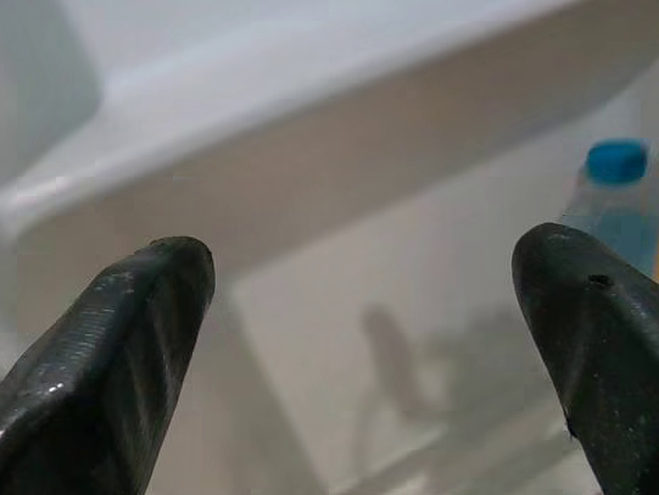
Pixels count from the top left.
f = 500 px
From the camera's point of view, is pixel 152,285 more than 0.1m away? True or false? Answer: False.
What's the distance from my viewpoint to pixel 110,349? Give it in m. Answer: 0.062
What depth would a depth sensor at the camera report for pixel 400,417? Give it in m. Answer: 0.316
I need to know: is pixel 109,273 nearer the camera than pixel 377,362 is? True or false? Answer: True.
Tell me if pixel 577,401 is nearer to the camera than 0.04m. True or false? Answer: False.
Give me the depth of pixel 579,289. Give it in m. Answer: 0.075
